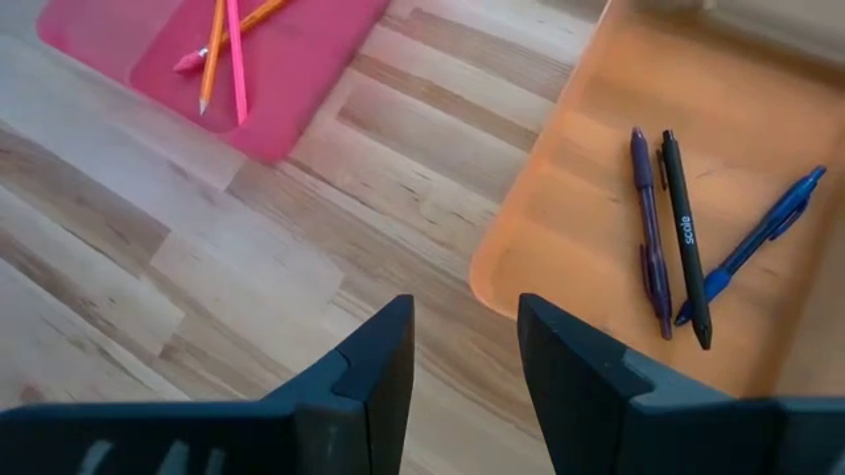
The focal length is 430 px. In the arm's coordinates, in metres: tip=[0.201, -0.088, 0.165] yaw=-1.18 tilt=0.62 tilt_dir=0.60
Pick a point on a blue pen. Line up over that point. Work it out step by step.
Blue pen: at (782, 217)
Going straight down, the gripper lands at: (486, 333)
Gap right in the picture ≈ 0.190 m
Gap up in the picture ≈ 0.072 m
Picture right, in the arm's axes = (cos(yaw), sin(yaw)) = (cos(-1.18), sin(-1.18)) = (0.381, -0.925)
Picture up, in the arm's axes = (-sin(yaw), cos(yaw)) = (0.925, 0.381)
Move = gap right × picture right + gap up × picture up = 0.190 × (0.381, -0.925) + 0.072 × (0.925, 0.381) = (0.139, -0.148) m
Goal = tip + move = (0.201, -0.088) + (0.139, -0.148) = (0.340, -0.236) m
Distance to move = √(0.139² + (-0.148)²) = 0.203 m
Lined up to begin with (within 0.02 m)? 0.203 ≥ 0.02, so no
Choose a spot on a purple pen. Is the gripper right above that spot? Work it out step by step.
Purple pen: at (655, 277)
Going straight down, the gripper lands at: (486, 333)
Gap right in the picture ≈ 0.107 m
Gap up in the picture ≈ 0.035 m
Picture right, in the arm's axes = (cos(yaw), sin(yaw)) = (cos(-1.18), sin(-1.18)) = (0.381, -0.925)
Picture up, in the arm's axes = (-sin(yaw), cos(yaw)) = (0.925, 0.381)
Move = gap right × picture right + gap up × picture up = 0.107 × (0.381, -0.925) + 0.035 × (0.925, 0.381) = (0.073, -0.086) m
Goal = tip + move = (0.201, -0.088) + (0.073, -0.086) = (0.274, -0.174) m
Distance to move = √(0.073² + (-0.086)²) = 0.113 m
Lined up (within 0.02 m)? 0.113 ≥ 0.02, so no
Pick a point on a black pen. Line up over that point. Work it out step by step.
Black pen: at (670, 152)
Going straight down, the gripper lands at: (486, 333)
Gap right in the picture ≈ 0.126 m
Gap up in the picture ≈ 0.119 m
Picture right, in the arm's axes = (cos(yaw), sin(yaw)) = (cos(-1.18), sin(-1.18)) = (0.381, -0.925)
Picture up, in the arm's axes = (-sin(yaw), cos(yaw)) = (0.925, 0.381)
Move = gap right × picture right + gap up × picture up = 0.126 × (0.381, -0.925) + 0.119 × (0.925, 0.381) = (0.158, -0.071) m
Goal = tip + move = (0.201, -0.088) + (0.158, -0.071) = (0.359, -0.159) m
Distance to move = √(0.158² + (-0.071)²) = 0.173 m
Lined up to begin with (within 0.02 m)? 0.173 ≥ 0.02, so no
